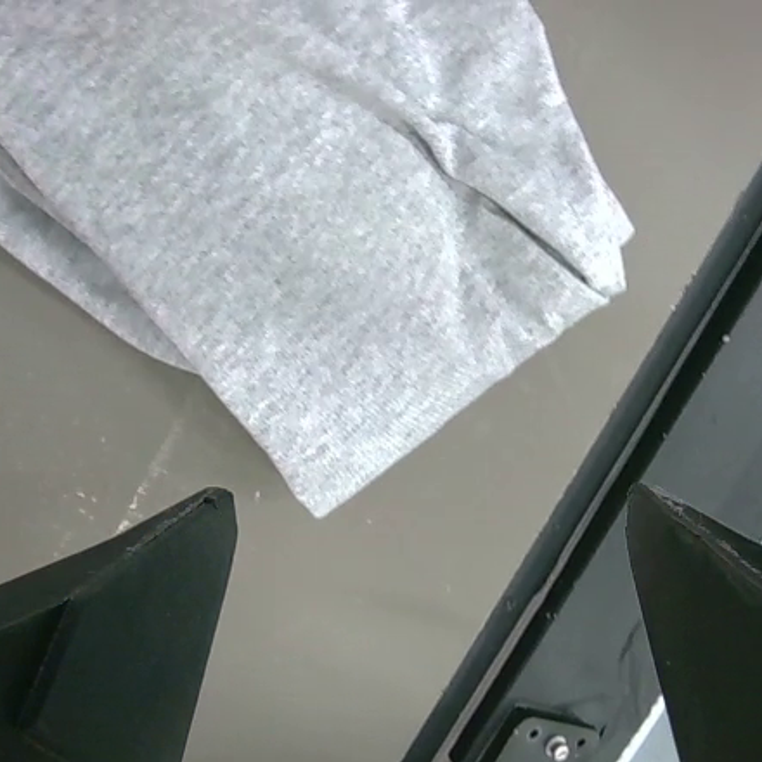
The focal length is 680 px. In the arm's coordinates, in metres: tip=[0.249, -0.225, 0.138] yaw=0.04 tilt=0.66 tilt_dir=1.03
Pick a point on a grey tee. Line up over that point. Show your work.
Grey tee: at (338, 206)
Spot straight below the gripper: (332, 399)
Gap right in the picture ≈ 0.005 m
Gap up in the picture ≈ 0.061 m
Picture right, in the arm's axes = (cos(yaw), sin(yaw)) = (cos(0.04), sin(0.04)) = (0.999, 0.040)
Picture up, in the arm's axes = (-sin(yaw), cos(yaw)) = (-0.040, 0.999)
Move = gap right × picture right + gap up × picture up = 0.005 × (0.999, 0.040) + 0.061 × (-0.040, 0.999) = (0.003, 0.061) m
New position = tip + move = (0.249, -0.225) + (0.003, 0.061) = (0.252, -0.164) m
Length of the move = √(0.003² + 0.061²) = 0.061 m
Lined up already (within 0.02 m)? 0.061 ≥ 0.02, so no
